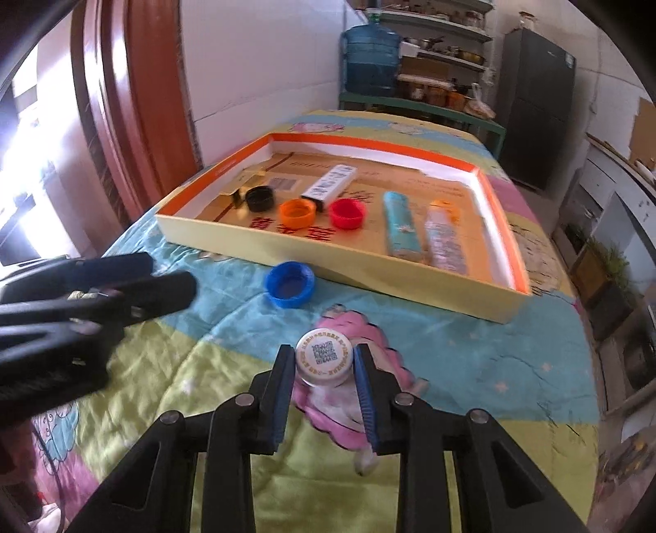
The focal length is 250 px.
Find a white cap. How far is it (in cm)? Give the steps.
Location: (324, 352)
Edges: (324, 328), (324, 386)
Size in the image = 386 - 328 = 58 px
Physical size ≈ 2.9 cm
Depth = focal length * physical size / size in the image = 250 * 2.9 / 58 = 12.5 cm
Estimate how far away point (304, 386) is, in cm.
12.5
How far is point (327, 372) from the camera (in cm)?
11.4
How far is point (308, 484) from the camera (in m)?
0.09
